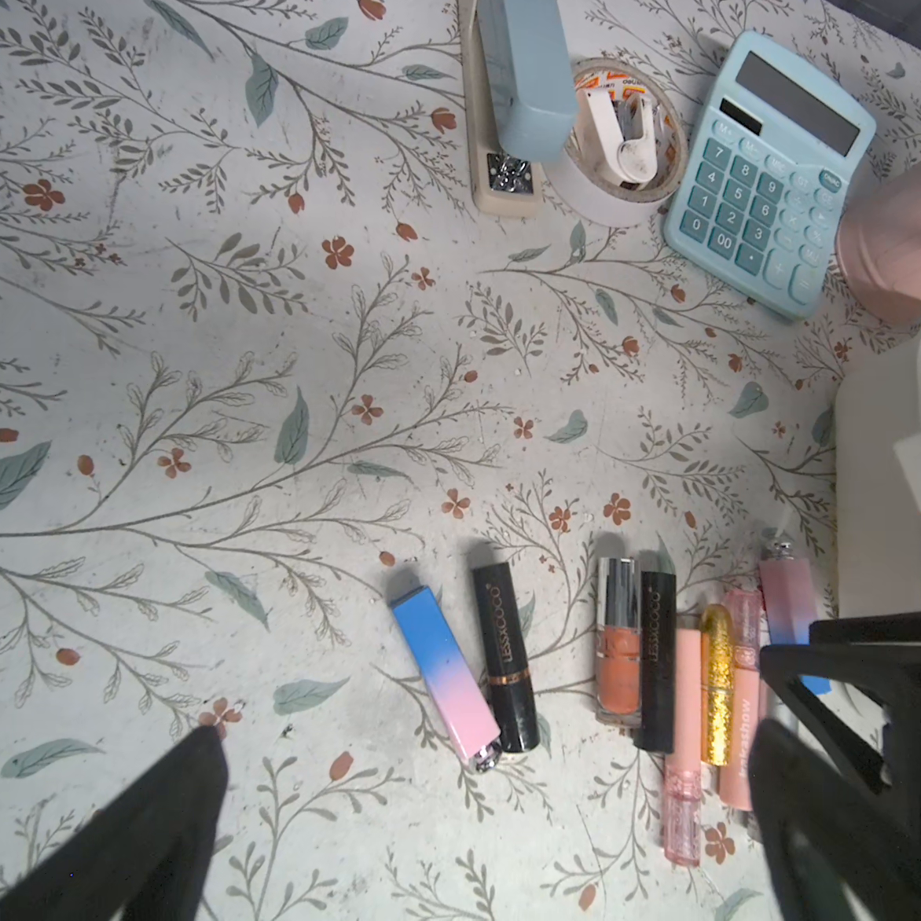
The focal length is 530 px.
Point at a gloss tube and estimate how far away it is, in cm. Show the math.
Location: (417, 611)
Endpoints: (406, 594), (490, 768)
Size in the image = √((490 − 406)² + (768 − 594)²) = 193 px
Physical size ≈ 8.1 cm
Depth = focal length × physical size ÷ size in the image = 530 × 8.1 ÷ 193 = 22.2 cm
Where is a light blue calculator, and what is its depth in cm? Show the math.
Location: (784, 133)
Endpoints: (733, 286), (807, 61)
Size in the image = √((807 − 733)² + (286 − 61)²) = 237 px
Physical size ≈ 15.4 cm
Depth = focal length × physical size ÷ size in the image = 530 × 15.4 ÷ 237 = 34.4 cm
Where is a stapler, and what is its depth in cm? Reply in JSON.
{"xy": [517, 71], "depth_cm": 25.0}
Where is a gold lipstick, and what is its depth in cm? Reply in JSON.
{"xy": [716, 618], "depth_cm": 28.4}
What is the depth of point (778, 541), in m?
0.312
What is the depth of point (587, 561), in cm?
28.2
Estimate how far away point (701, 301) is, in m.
0.339
